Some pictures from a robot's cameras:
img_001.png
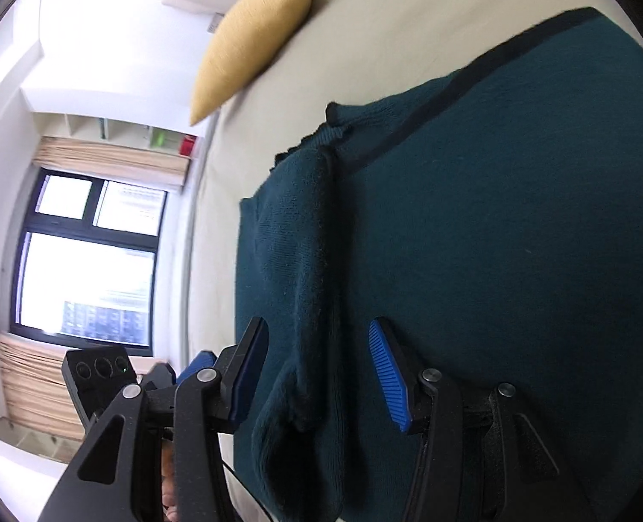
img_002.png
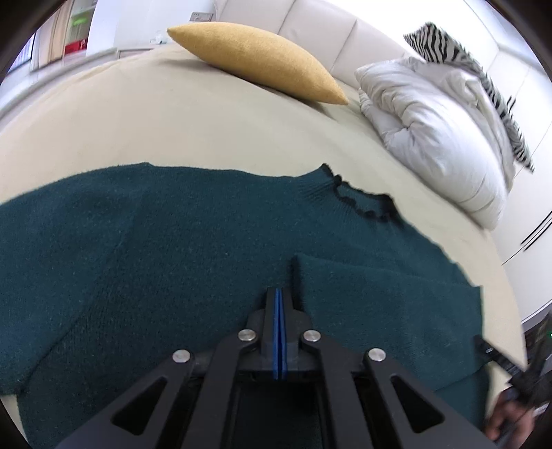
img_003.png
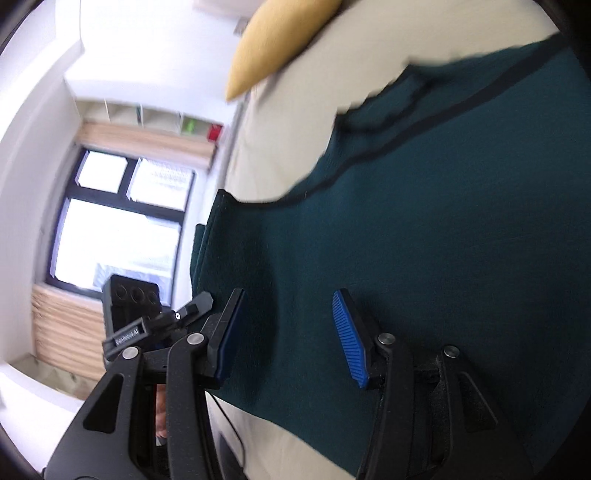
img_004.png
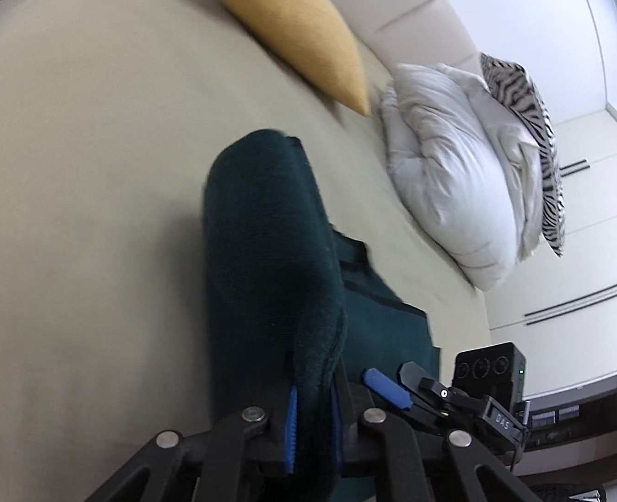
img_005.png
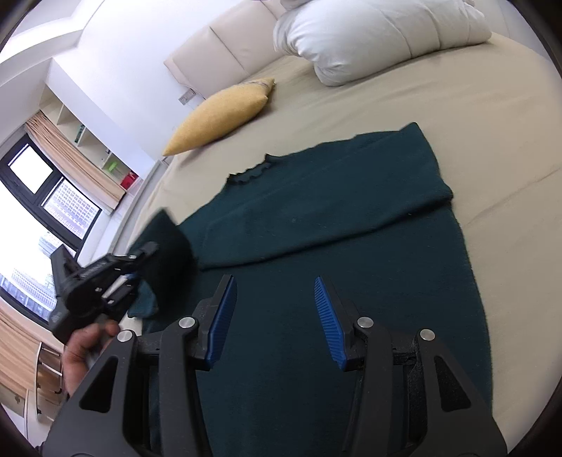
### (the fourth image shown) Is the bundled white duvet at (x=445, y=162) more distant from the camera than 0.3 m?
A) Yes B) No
A

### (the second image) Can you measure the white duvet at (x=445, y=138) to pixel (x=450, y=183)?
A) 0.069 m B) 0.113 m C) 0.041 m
B

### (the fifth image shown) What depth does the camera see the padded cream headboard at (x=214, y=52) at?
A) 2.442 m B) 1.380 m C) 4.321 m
B

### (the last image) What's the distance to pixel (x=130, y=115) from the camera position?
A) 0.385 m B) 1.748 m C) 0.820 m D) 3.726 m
B

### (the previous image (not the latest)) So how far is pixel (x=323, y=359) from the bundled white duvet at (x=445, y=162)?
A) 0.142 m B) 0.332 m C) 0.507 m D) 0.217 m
C

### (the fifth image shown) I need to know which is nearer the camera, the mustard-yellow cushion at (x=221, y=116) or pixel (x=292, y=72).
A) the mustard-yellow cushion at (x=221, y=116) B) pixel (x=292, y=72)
A

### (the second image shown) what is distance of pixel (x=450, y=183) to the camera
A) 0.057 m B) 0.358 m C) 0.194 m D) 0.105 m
B

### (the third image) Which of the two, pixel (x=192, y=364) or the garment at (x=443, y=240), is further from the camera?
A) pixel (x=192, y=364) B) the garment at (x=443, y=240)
B

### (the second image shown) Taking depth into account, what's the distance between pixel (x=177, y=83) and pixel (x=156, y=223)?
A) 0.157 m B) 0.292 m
B

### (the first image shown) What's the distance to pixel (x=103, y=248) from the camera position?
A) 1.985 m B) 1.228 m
A

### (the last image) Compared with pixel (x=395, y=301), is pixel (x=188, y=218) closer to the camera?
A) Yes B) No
B

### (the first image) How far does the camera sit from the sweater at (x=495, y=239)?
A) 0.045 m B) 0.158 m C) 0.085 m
C

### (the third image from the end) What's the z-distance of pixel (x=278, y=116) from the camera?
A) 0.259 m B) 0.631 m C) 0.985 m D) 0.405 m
D

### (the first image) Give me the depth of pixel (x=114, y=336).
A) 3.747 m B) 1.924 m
B

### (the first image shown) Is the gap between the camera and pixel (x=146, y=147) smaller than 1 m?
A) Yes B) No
B

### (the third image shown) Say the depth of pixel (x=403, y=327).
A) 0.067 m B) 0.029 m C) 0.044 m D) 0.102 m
D

